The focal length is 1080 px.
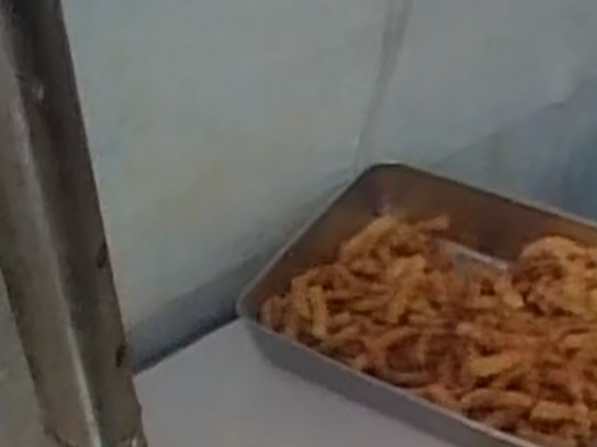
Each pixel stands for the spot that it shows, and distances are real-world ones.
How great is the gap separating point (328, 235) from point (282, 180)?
0.200 feet

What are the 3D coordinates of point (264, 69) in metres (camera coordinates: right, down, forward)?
(-0.029, -0.126, 0.893)

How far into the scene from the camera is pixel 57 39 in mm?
306

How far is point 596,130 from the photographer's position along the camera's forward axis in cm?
114.6

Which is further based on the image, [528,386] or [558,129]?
[558,129]

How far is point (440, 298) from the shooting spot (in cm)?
85.5

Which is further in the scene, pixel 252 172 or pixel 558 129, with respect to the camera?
pixel 558 129

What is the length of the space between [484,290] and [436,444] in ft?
0.482

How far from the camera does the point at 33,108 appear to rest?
1.024 feet

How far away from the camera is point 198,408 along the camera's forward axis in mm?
784

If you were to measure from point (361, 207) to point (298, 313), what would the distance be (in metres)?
0.125

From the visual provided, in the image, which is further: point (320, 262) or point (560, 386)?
point (320, 262)

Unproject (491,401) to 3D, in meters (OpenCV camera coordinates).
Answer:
(0.137, 0.127, 0.776)

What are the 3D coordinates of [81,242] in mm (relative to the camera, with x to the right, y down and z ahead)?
(-71, 6, 349)

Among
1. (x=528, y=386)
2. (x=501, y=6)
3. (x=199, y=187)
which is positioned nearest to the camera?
(x=528, y=386)

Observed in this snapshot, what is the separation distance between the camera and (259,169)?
2.910ft

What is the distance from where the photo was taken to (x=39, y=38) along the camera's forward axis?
303mm

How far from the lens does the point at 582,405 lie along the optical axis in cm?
76.5

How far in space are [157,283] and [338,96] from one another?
0.229m

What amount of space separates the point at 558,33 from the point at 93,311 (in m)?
0.809

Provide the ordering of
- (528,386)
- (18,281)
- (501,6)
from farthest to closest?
1. (501,6)
2. (528,386)
3. (18,281)

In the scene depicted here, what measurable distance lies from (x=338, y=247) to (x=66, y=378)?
0.529m

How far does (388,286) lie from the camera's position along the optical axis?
2.803 feet
